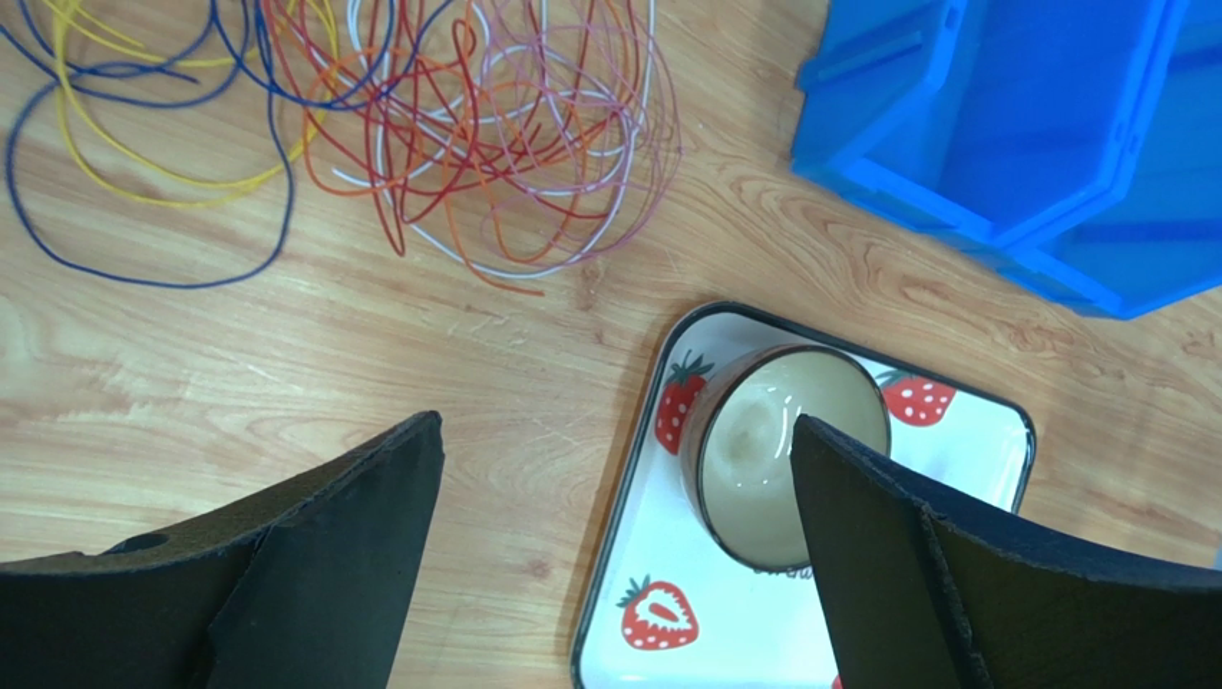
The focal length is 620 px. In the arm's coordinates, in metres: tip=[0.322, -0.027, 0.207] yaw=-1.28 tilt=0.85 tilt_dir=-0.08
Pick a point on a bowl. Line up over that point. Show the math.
Bowl: at (786, 381)
Going straight down, the gripper lands at: (475, 345)
Gap right in the picture ≈ 0.175 m
Gap up in the picture ≈ -0.022 m
Picture right, in the arm's axes = (cos(yaw), sin(yaw)) = (cos(-1.28), sin(-1.28)) = (0.287, -0.958)
Picture up, in the arm's axes = (-sin(yaw), cos(yaw)) = (0.958, 0.287)
Move = gap right × picture right + gap up × picture up = 0.175 × (0.287, -0.958) + (-0.022) × (0.958, 0.287) = (0.029, -0.174) m
Goal = tip + move = (0.322, -0.027) + (0.029, -0.174) = (0.351, -0.201) m
Distance to move = √(0.029² + (-0.174)²) = 0.176 m
Lined up before moving (within 0.02 m)? 0.176 ≥ 0.02, so no
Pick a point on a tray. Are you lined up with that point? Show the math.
Tray: at (740, 632)
Going straight down, the gripper lands at: (475, 345)
Gap right in the picture ≈ 0.177 m
Gap up in the picture ≈ -0.203 m
Picture right, in the arm's axes = (cos(yaw), sin(yaw)) = (cos(-1.28), sin(-1.28)) = (0.287, -0.958)
Picture up, in the arm's axes = (-sin(yaw), cos(yaw)) = (0.958, 0.287)
Move = gap right × picture right + gap up × picture up = 0.177 × (0.287, -0.958) + (-0.203) × (0.958, 0.287) = (-0.144, -0.228) m
Goal = tip + move = (0.322, -0.027) + (-0.144, -0.228) = (0.178, -0.255) m
Distance to move = √((-0.144)² + (-0.228)²) = 0.270 m
Lined up (within 0.02 m)? 0.270 ≥ 0.02, so no
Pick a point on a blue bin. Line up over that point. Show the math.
Blue bin: at (1011, 122)
Going straight down, the gripper lands at: (475, 345)
Gap right in the picture ≈ 0.338 m
Gap up in the picture ≈ 0.143 m
Picture right, in the arm's axes = (cos(yaw), sin(yaw)) = (cos(-1.28), sin(-1.28)) = (0.287, -0.958)
Picture up, in the arm's axes = (-sin(yaw), cos(yaw)) = (0.958, 0.287)
Move = gap right × picture right + gap up × picture up = 0.338 × (0.287, -0.958) + 0.143 × (0.958, 0.287) = (0.234, -0.283) m
Goal = tip + move = (0.322, -0.027) + (0.234, -0.283) = (0.556, -0.310) m
Distance to move = √(0.234² + (-0.283)²) = 0.367 m
Lined up before moving (within 0.02 m)? 0.367 ≥ 0.02, so no
